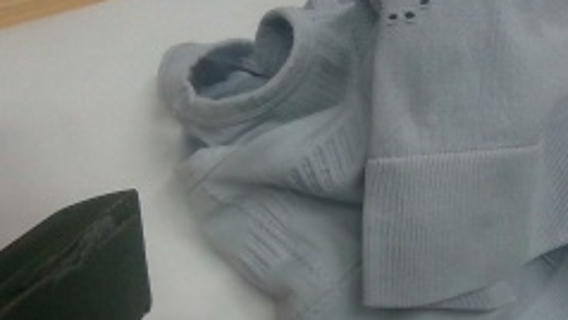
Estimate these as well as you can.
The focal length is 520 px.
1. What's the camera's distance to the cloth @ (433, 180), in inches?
Roughly 7 inches.
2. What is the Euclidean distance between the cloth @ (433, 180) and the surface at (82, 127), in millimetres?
It comes to 199 millimetres.
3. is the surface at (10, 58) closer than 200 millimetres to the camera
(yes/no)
no
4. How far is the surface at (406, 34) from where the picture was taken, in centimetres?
Its depth is about 18 centimetres.
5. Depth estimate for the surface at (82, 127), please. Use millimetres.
It's roughly 297 millimetres from the lens.
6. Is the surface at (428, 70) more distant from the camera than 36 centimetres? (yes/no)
no
